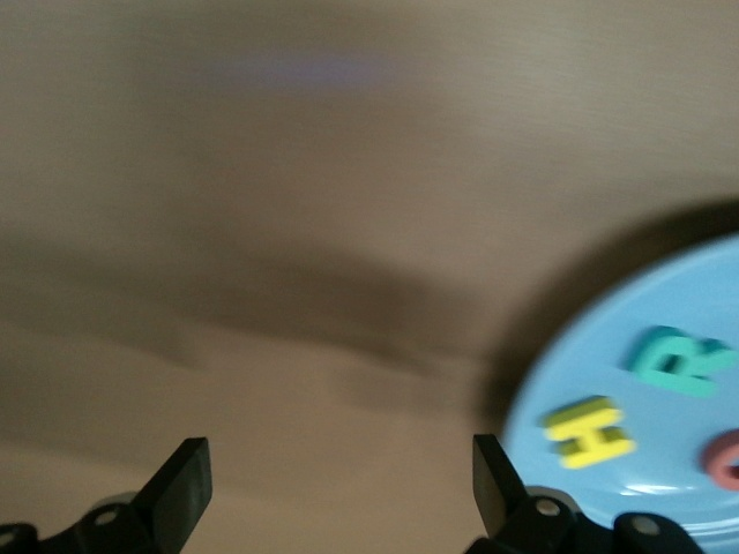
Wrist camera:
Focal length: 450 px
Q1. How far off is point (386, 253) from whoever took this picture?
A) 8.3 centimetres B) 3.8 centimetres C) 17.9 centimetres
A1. C

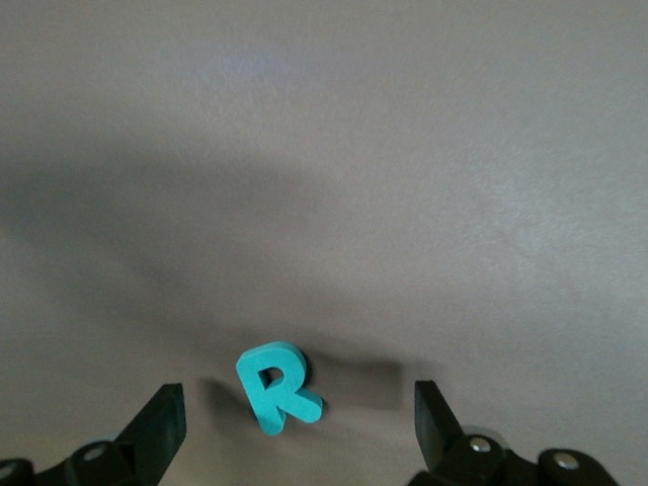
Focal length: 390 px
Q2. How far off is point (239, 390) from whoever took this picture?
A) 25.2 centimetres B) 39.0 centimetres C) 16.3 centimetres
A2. C

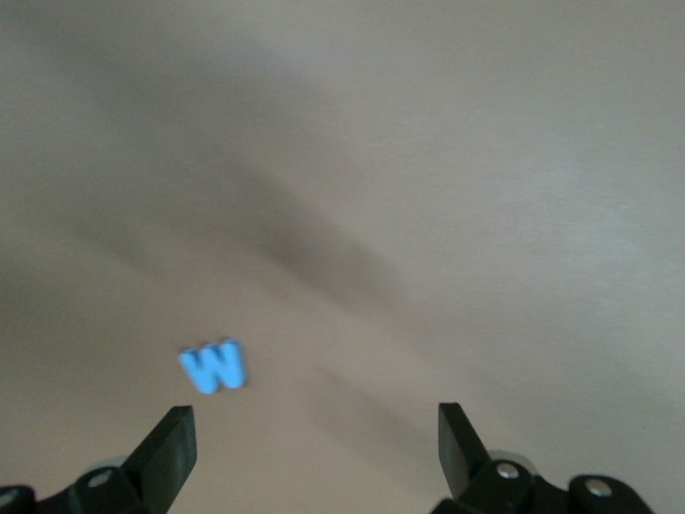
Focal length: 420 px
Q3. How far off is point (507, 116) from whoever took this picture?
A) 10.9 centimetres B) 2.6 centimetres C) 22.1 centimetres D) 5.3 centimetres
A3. C

